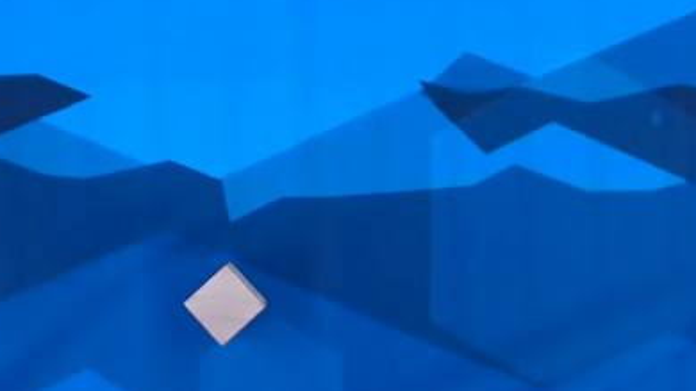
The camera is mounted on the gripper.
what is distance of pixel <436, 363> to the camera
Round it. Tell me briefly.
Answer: Relative to the camera, pixel <436, 363> sits at a depth of 45cm.
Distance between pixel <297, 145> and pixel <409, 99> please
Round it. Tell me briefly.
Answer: The estimated distance from pixel <409, 99> to pixel <297, 145> is 7cm.
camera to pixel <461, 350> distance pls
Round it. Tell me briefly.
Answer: Pixel <461, 350> sits 45cm from the camera.
